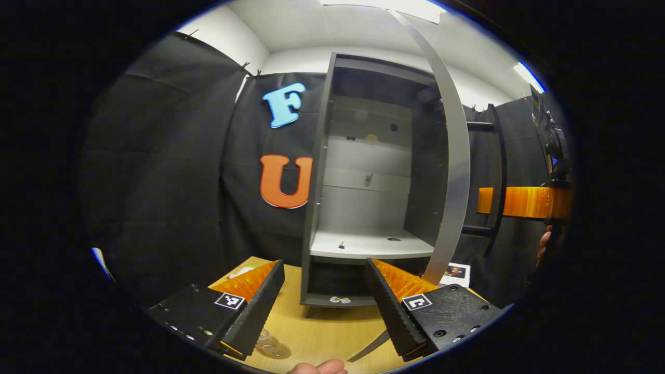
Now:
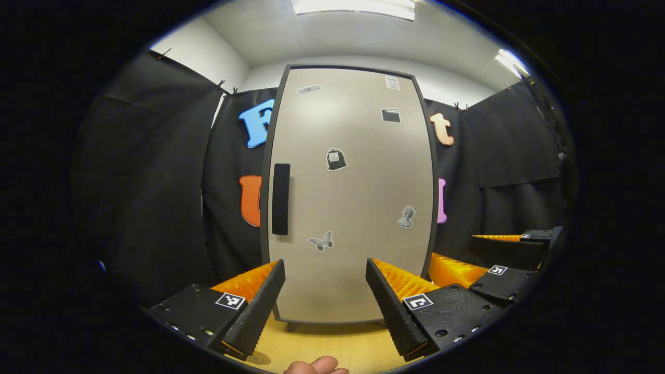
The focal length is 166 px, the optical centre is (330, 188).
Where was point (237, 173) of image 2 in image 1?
[259, 152]
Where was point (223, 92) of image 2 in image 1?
[246, 74]
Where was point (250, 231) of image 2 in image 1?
[268, 211]
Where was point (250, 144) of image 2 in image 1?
[274, 124]
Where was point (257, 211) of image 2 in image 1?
[278, 190]
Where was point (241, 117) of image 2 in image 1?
[265, 98]
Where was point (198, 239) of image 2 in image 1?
[212, 218]
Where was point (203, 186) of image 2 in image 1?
[221, 164]
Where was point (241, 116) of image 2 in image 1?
[265, 97]
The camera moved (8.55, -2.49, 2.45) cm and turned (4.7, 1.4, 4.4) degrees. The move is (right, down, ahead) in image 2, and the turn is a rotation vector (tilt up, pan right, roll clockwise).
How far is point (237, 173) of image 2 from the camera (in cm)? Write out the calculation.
Same point in image 1: (259, 152)
Lens distortion: too large to triangulate
Depth ≈ 76.4 cm
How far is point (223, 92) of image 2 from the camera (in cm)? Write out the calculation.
Same point in image 1: (246, 74)
Lens distortion: too large to triangulate
Depth ≈ 74.9 cm
